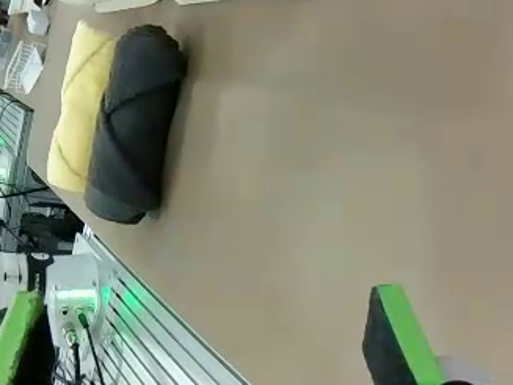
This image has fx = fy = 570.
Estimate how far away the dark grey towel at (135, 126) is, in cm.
59.6
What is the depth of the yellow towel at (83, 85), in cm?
74.7
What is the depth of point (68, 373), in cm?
112.2
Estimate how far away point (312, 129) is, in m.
0.425
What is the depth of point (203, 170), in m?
0.551
